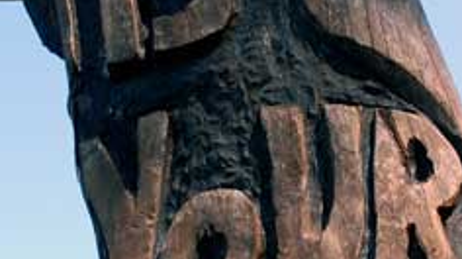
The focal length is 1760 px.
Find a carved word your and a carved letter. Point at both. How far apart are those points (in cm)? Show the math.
Carved word your: pixel (296, 218), depth ≈ 160.8 cm
Carved letter: pixel (128, 226), depth ≈ 167.1 cm
Gap in the image plane ≈ 15.9 cm
Depth gap = 167.1 - 160.8 = 6.3 cm
Total distance = √(gap in the image plane² + depth gap²) = √(15.9² + 6.3²) = 17.1 cm
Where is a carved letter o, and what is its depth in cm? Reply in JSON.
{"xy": [230, 254], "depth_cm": 160.8}
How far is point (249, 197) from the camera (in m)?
1.642
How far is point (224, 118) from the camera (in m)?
1.693
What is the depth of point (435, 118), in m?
1.686
